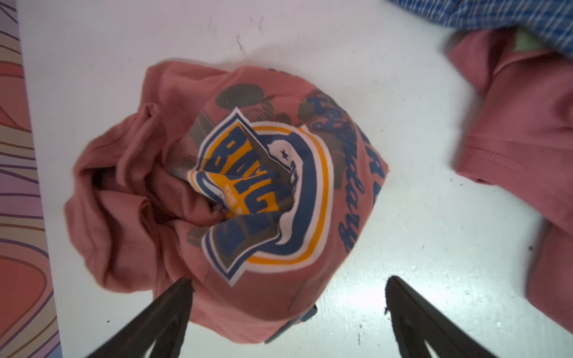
Input: relative to the blue checked shirt at x=514, y=15, is the cloth at x=212, y=184 left or right in the picture?
Output: left
Input: Would the fingertips end up beyond the cloth at x=212, y=184 if the gripper moved forward exactly 4 cm? True or false?
Output: False
